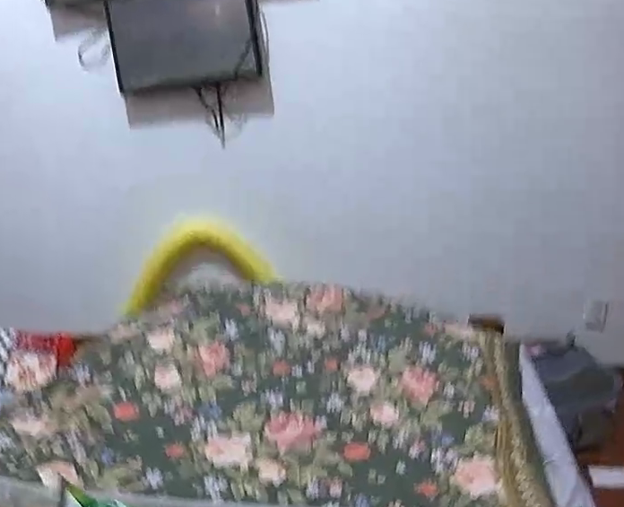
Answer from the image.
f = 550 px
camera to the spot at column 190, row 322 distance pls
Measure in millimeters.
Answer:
746 millimeters
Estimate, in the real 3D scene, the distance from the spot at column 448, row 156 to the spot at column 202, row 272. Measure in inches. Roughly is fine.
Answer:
32 inches
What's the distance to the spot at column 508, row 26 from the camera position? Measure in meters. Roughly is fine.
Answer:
1.46 meters
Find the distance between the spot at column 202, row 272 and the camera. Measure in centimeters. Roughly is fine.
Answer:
164 centimeters
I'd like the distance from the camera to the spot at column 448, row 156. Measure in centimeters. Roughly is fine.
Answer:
157 centimeters
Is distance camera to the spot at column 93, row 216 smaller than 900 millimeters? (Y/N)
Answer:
N
